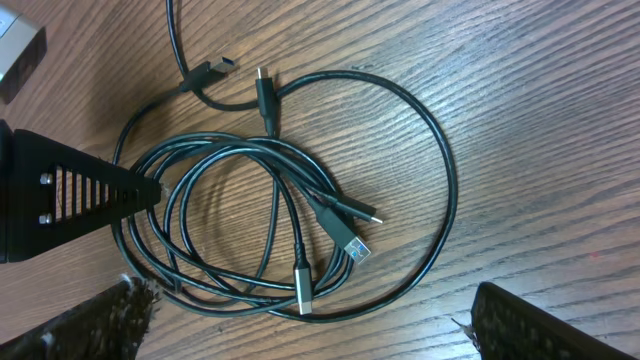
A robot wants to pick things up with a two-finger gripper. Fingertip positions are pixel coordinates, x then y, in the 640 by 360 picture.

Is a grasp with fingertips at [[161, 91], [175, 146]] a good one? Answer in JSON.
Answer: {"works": false, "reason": "misses"}

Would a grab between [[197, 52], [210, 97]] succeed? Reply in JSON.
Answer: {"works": true}

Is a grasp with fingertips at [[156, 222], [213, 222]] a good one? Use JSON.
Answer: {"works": true}

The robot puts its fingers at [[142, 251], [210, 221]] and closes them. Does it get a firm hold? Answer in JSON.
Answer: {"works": true}

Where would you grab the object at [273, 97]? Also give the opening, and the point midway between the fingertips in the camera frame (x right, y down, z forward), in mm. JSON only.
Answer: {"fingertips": [[242, 255], [264, 318]], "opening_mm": 50, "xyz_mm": [-47, 81, 242]}

